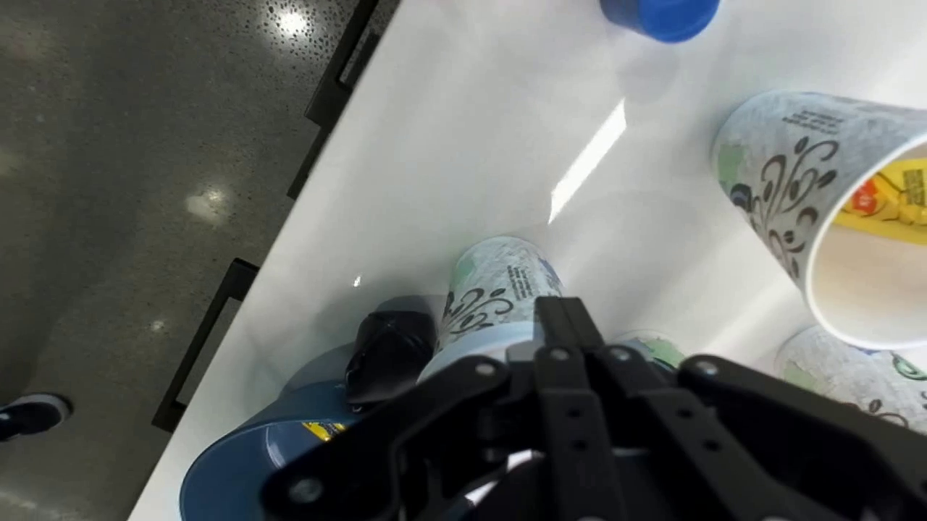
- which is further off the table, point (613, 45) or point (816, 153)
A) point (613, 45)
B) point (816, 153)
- B
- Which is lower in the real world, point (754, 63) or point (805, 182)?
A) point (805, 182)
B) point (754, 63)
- B
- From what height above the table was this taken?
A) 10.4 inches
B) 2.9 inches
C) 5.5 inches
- A
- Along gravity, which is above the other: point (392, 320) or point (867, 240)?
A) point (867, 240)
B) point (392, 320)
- A
